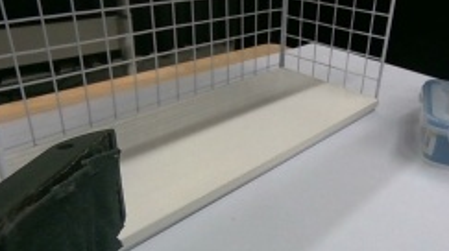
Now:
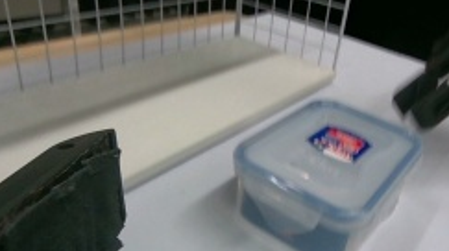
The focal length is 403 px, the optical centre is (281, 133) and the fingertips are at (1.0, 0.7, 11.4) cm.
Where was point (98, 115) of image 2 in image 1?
[157, 148]
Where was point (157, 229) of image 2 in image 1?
out of view
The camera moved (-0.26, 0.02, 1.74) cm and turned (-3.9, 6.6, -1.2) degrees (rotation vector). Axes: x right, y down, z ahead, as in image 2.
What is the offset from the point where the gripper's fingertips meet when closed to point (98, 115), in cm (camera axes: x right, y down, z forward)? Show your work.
Match in image 1: (157, 148)
Lens distortion: small
With the camera's turn undone = (157, 148) rotated by (3.9, -6.6, 1.2) degrees = (104, 117)
Shift in x = 104 - 98 = 6 px, too small to triangulate
Depth ≈ 32.7 cm
Right of the camera = (x - centre x) · depth / focal length = (98 - 281) · 32.7 / 403 = -14.8 cm
Down from the camera = (y - centre y) · depth / focal length = (115 - 133) · 32.7 / 403 = -1.5 cm
From the fingertips = (right, down, depth) - fingertips = (-14.8, -1.5, 32.7) - (1.0, 0.7, 11.4) = (-15.8, -2.2, 21.3) cm
Between the fingers? no
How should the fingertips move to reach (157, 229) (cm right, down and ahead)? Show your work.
Match in image 1: out of view, so can't triangulate
Depth ≈ 25.0 cm
Right of the camera = (x - centre x) · depth / focal length = (157 - 281) · 25.0 / 403 = -7.7 cm
Down from the camera = (y - centre y) · depth / focal length = (229 - 133) · 25.0 / 403 = 6.0 cm
From the fingertips = (right, down, depth) - fingertips = (-7.7, 6.0, 25.0) - (1.0, 0.7, 11.4) = (-8.7, 5.3, 13.6) cm
Between the fingers? no
